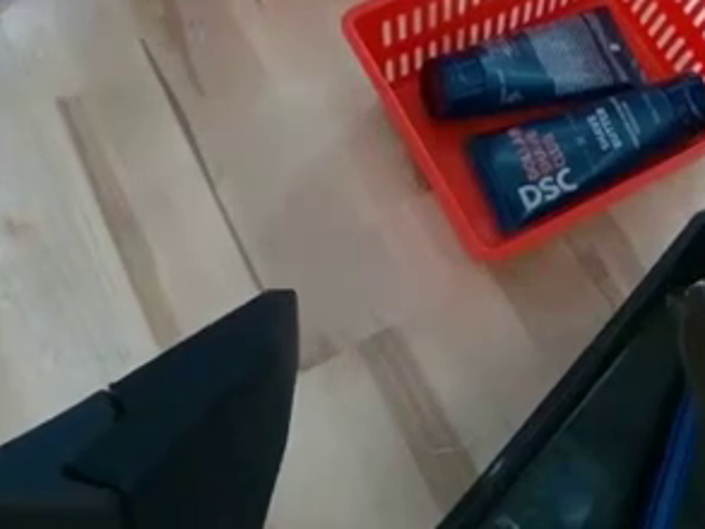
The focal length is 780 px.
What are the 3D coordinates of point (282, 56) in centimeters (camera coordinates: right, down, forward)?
(-3.1, -9.4, 35.3)

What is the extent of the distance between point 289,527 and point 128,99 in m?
0.19

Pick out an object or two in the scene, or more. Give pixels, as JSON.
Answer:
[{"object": "black mesh basket", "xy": [634, 489]}]

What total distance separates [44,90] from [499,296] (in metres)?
0.22

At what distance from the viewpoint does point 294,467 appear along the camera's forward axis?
0.994ft

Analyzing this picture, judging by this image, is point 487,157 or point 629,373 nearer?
point 629,373

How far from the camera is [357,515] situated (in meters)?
0.30

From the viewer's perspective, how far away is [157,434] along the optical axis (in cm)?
6.9

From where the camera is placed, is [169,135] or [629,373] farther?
[169,135]

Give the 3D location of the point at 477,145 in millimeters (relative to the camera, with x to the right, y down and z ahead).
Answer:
(54, -51, 331)

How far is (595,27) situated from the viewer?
1.129ft

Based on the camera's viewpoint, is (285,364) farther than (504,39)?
No

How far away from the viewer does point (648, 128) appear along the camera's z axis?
31.0 centimetres

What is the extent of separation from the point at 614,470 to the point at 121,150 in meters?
0.24

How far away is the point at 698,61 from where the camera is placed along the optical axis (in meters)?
0.32

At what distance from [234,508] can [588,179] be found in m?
0.26

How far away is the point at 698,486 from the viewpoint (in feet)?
0.95

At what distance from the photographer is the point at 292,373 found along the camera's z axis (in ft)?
0.35
